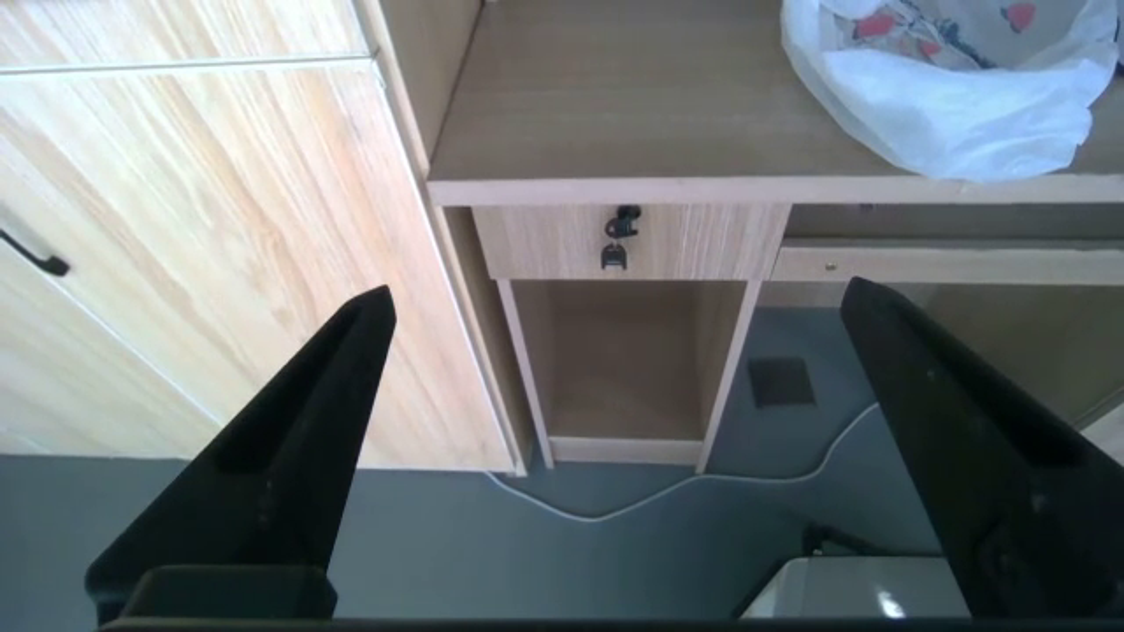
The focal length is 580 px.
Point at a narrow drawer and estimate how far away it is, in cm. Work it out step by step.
Pixel: (699, 243)
Edges: (484, 244), (779, 241)
Span in pixels = √((779 - 484)² + (244 - 241)²) = 295 px
True span ≈ 29.3 cm
Depth = focal length × true span / span in pixels = 580 × 29.3 / 295 = 57.6 cm
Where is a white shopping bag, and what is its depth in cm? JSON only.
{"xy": [961, 81], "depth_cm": 45.4}
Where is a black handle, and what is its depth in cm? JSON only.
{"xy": [53, 264], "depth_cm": 58.2}
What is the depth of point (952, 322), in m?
1.112
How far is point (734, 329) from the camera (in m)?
0.714
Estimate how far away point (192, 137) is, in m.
0.463
